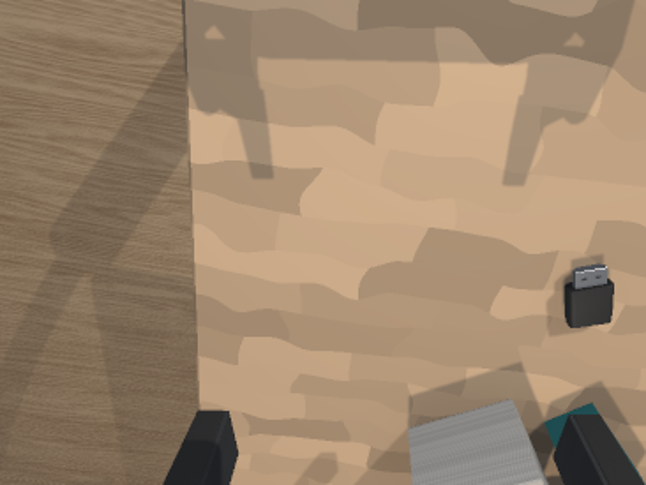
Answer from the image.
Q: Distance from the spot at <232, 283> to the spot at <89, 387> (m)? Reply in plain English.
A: The vector from the spot at <89, 387> to the spot at <232, 283> has a length of 1.467 m.
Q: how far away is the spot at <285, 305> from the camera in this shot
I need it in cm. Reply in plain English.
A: The camera is separated from the spot at <285, 305> by 21.3 cm.
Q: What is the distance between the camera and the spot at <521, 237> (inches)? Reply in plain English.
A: The z-distance from the camera to the spot at <521, 237> is 7.1 in.
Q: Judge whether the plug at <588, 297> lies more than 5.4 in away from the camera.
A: yep
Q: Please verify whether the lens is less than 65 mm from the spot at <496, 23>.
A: nope
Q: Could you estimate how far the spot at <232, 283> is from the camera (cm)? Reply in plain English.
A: Along the camera's viewing axis, the spot at <232, 283> is 21.0 cm out.
